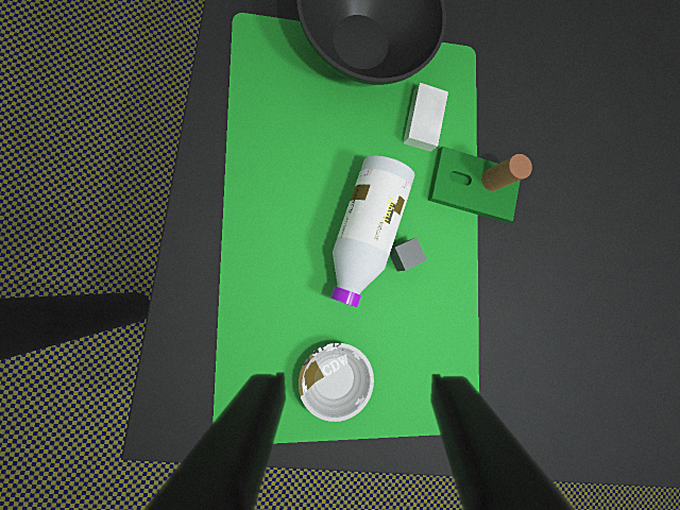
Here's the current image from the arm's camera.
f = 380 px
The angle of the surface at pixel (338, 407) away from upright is 45°.
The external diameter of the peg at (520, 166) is 1.1 inches.
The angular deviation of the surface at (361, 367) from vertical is 44°.
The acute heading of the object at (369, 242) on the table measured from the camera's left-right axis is 71°.
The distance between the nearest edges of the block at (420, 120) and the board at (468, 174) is 0.3 inches.
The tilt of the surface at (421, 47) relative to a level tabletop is 55°.
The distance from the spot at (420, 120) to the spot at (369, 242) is 6.7 inches.
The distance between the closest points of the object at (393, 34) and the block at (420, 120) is 0.9 inches.
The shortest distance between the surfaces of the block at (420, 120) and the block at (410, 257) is 4.4 inches.
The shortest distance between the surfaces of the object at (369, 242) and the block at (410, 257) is 0.2 inches.
